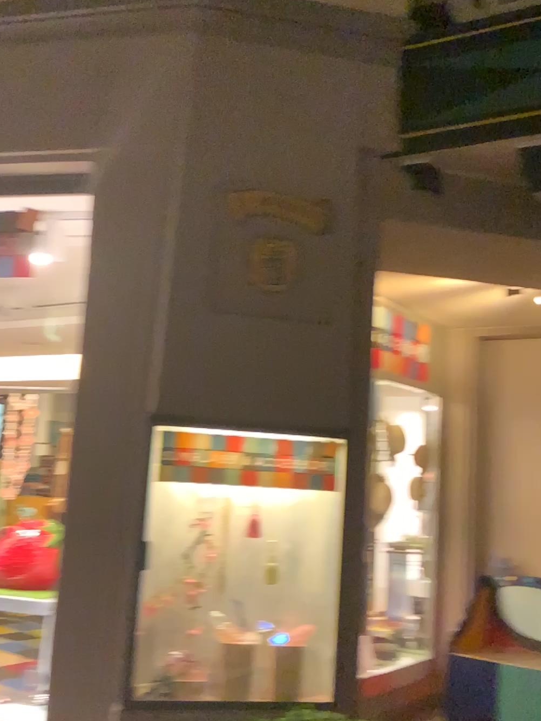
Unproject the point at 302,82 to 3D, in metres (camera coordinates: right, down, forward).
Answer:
(0.13, -1.10, 3.38)

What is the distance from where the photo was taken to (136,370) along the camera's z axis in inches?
125

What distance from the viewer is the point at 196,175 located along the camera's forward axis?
10.6ft

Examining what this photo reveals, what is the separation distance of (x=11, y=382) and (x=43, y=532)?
2.36 ft

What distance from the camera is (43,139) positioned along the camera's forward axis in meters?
3.46

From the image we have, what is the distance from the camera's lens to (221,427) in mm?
3083

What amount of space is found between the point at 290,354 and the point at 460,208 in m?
1.01

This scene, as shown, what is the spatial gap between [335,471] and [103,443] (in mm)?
849

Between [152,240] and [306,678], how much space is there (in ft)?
5.52

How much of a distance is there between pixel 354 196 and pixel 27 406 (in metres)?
1.86

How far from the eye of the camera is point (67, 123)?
3424 mm

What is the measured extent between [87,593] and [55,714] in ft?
1.42

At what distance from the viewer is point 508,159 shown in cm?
335

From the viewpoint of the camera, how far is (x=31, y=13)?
349cm

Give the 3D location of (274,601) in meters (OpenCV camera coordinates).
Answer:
(0.01, 0.88, 3.19)

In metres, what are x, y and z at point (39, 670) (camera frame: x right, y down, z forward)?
(-0.91, 1.22, 3.48)

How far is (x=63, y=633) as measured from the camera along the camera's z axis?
10.3 feet

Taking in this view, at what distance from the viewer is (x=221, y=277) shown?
3.20m
